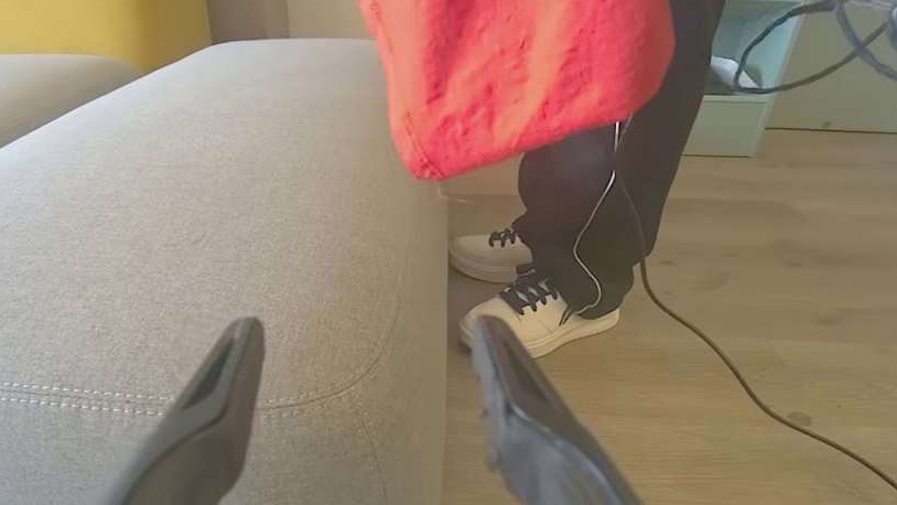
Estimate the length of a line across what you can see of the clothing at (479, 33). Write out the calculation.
Real size ≈ 13.6 cm
Endpoints: (373, 33), (671, 33)
Apparent size = 671 − 373 = 298 px
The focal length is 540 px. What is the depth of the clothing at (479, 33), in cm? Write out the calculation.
Distance = focal length × real size / apparent size = 540 × 13.6 / 298 = 24.6 cm
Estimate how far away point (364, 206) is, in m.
0.487
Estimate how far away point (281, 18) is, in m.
1.496
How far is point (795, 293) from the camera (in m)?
1.012
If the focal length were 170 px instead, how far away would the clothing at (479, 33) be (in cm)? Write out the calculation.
Distance = focal length × real size / apparent size = 170 × 13.6 / 298 = 7.8 cm
